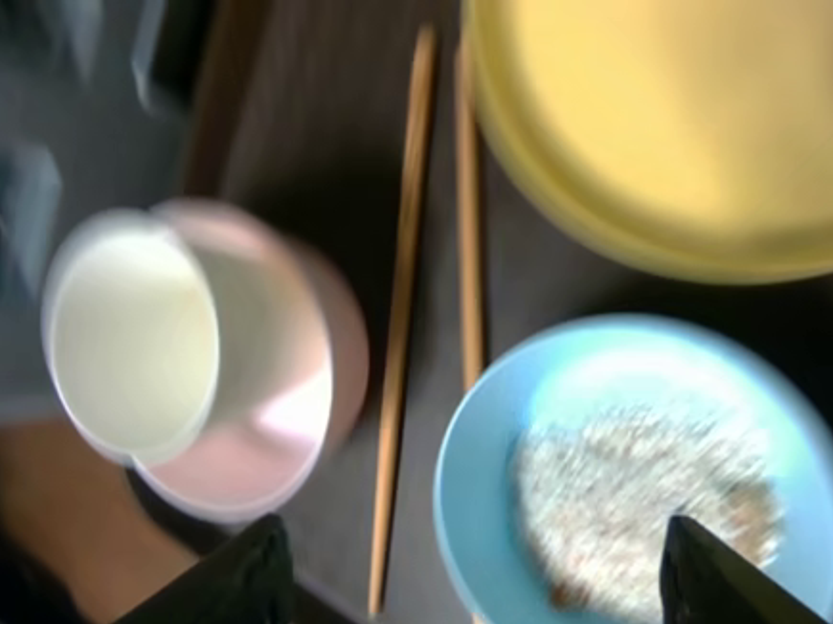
(1) If you covered the half of the photo that does show the part of the pale pink-white bowl at (234,477), which half would stay visible, right or left?
1) left
2) right
Solution: 2
(2) For the longest reach from an image edge to the light blue bowl at (609,355), should the arm enter from the left or right edge?
1) left
2) right
Solution: 1
(3) If a hook dragged the light blue bowl at (609,355) horizontally until it reached the nearer side edge of the picture, would it move left or right?
1) right
2) left
Solution: 1
